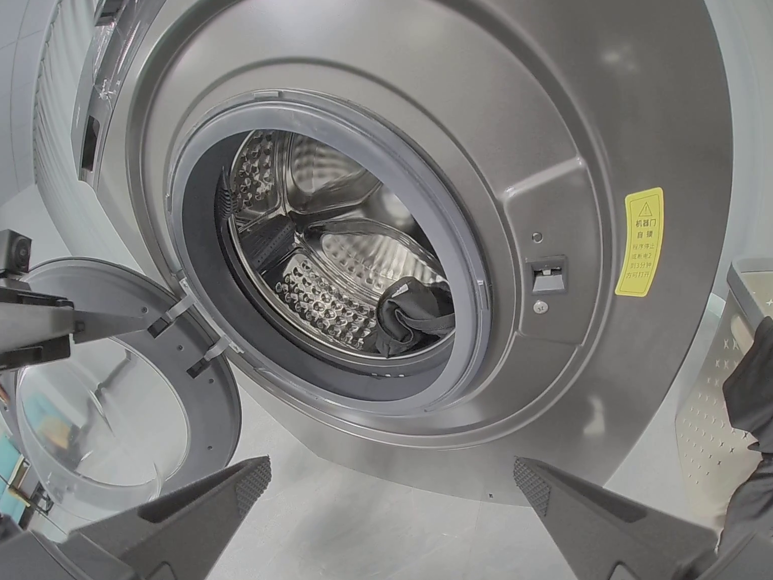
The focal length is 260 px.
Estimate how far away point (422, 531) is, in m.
0.427
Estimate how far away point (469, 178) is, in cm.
11.3
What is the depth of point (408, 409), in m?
0.279
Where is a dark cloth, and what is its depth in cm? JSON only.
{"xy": [414, 311], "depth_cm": 30.0}
